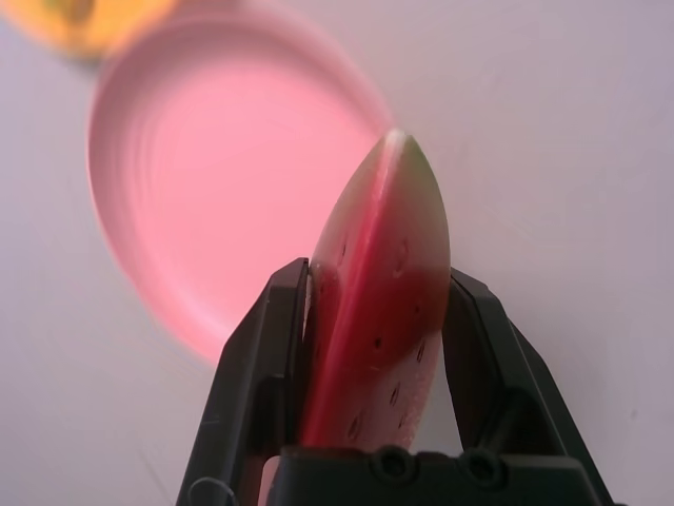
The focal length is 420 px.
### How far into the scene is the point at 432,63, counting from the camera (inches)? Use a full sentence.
From the lens, the point at 432,63 is about 6.4 inches away.

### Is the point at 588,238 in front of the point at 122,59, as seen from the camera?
yes

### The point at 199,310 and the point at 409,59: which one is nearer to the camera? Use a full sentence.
Between the point at 199,310 and the point at 409,59, the one that comes first in depth is the point at 409,59.

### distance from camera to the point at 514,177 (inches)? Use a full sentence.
From the lens, the point at 514,177 is about 6.5 inches away.

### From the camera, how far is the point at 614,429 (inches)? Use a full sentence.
The point at 614,429 lies at roughly 7.2 inches from the camera.

